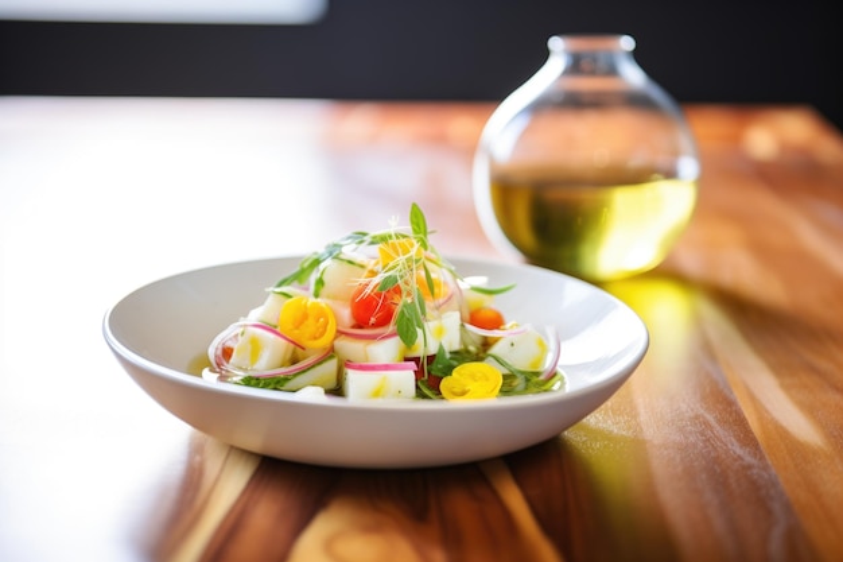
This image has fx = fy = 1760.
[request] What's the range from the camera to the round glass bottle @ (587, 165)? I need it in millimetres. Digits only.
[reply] 1059
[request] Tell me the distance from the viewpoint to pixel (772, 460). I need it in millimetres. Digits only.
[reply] 726
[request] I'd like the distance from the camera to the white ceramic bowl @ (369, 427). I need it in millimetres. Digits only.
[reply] 649
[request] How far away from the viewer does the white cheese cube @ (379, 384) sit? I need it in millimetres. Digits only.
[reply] 703
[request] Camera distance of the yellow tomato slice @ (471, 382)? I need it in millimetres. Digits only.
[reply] 725
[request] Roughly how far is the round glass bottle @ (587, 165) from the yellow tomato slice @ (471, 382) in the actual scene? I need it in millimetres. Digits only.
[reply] 361
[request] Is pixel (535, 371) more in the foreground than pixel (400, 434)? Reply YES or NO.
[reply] NO.
